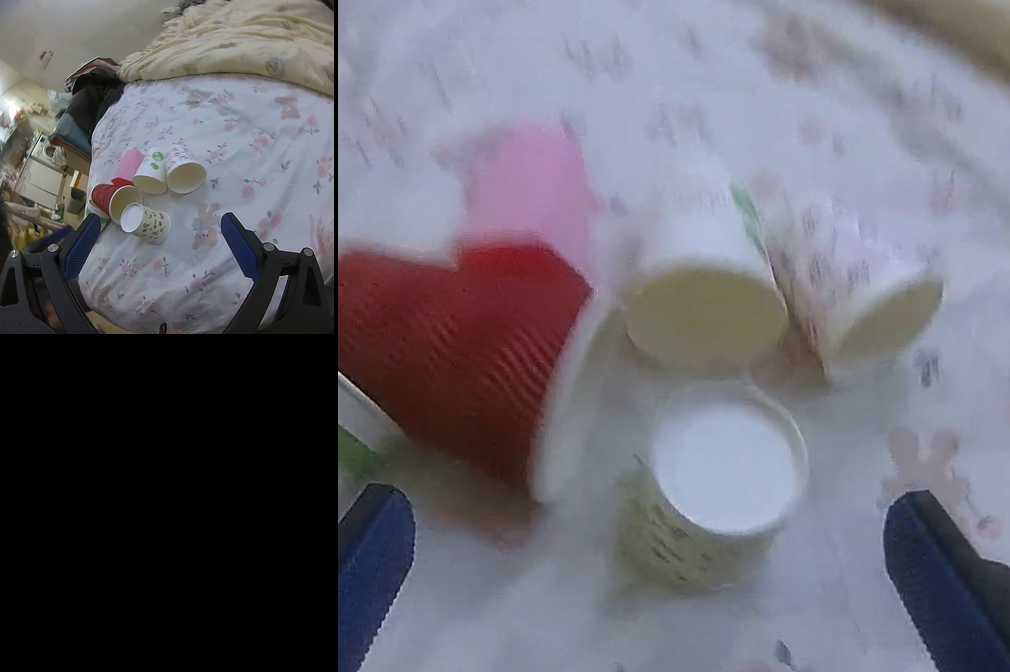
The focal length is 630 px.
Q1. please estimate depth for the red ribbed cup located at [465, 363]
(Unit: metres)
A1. roughly 0.212m

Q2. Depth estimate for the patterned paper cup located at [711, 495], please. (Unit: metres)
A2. roughly 0.201m

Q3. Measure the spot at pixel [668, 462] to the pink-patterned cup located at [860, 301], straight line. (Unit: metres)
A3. roughly 0.110m

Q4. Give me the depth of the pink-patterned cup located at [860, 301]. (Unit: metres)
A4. roughly 0.256m

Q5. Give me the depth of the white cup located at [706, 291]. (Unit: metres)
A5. roughly 0.261m

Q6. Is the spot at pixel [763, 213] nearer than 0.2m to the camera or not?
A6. no

